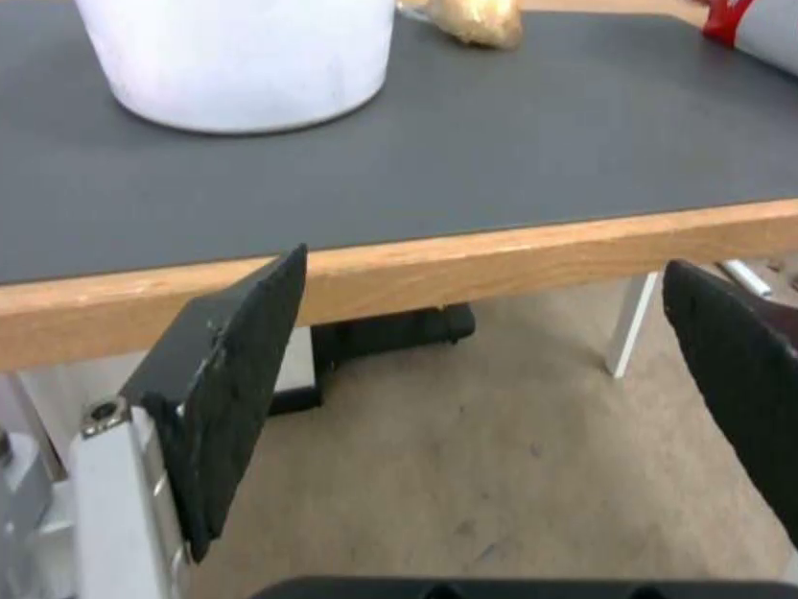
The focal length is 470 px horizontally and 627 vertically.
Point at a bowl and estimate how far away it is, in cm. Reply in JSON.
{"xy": [228, 24], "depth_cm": 24.4}
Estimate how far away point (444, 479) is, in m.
1.032
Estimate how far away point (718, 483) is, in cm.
106.1
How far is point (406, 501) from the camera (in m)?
0.992
